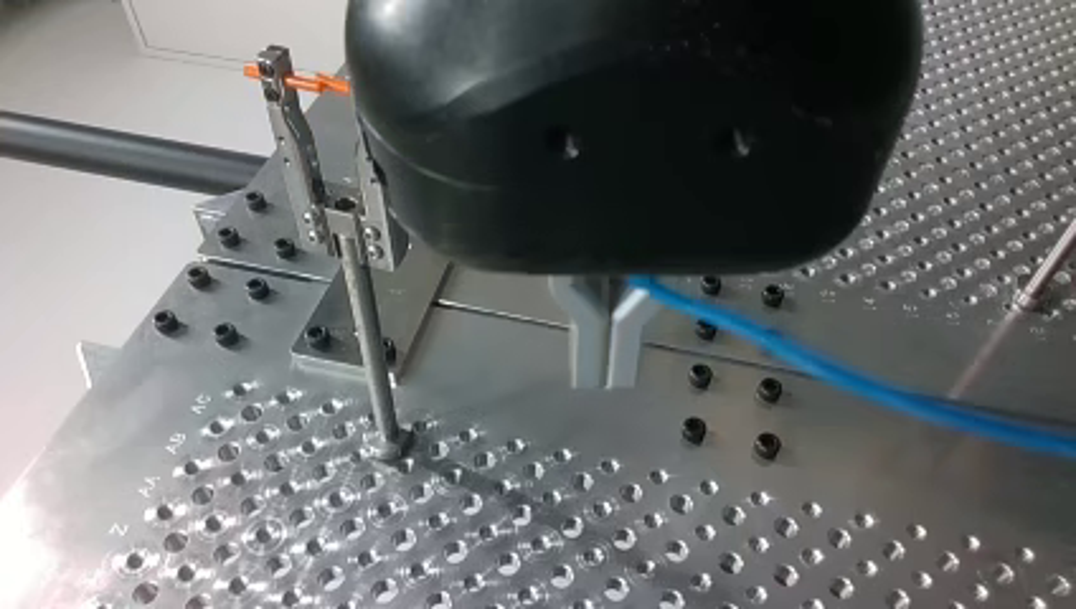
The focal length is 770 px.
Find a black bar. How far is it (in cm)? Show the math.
Pixel: (120, 156)
Edge pixels: (125, 179), (133, 134)
Size in the image = √((133 − 125)² + (179 − 134)²) = 46 px
Physical size ≈ 2.9 cm
Distance = focal length × physical size ÷ size in the image = 770 × 2.9 ÷ 46 = 48.5 cm
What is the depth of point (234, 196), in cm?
44.7
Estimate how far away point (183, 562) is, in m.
0.279
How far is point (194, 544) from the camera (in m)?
0.284
